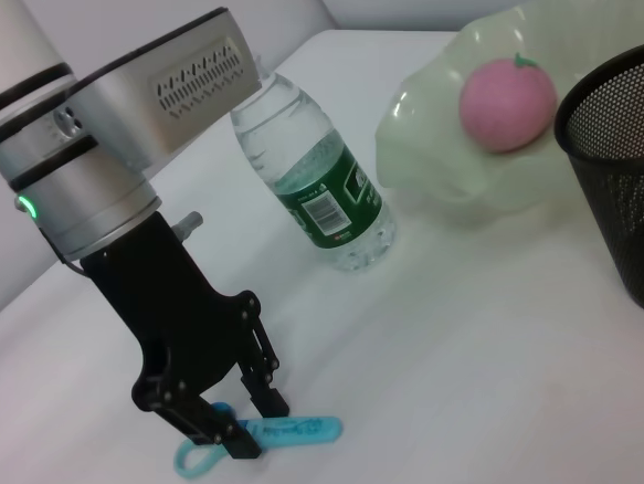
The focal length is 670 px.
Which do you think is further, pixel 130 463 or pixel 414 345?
pixel 130 463

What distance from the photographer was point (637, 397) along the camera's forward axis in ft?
0.979

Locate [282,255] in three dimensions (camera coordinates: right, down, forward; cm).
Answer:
(-3.3, 1.1, 54.9)

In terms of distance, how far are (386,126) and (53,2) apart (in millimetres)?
472

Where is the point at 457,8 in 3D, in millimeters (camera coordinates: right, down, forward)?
(135, -232, 667)

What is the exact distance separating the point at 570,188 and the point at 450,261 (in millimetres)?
86

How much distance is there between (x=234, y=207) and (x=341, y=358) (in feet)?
0.916

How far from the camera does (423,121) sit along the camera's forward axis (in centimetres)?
50.7

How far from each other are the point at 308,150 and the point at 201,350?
5.70 inches

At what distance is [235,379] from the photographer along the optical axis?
18.42 inches

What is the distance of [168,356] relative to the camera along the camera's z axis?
13.43 inches

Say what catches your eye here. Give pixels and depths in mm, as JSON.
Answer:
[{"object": "fruit plate", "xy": [432, 165], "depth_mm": 483}, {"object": "peach", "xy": [507, 104], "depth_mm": 440}, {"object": "bottle", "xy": [315, 187], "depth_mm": 430}]

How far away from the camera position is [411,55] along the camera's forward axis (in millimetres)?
685

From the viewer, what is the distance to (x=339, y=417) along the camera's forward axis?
1.276ft

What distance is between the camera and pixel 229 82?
318mm

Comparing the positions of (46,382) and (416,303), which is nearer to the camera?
(416,303)

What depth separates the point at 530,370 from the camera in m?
0.339

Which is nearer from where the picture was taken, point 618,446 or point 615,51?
point 618,446
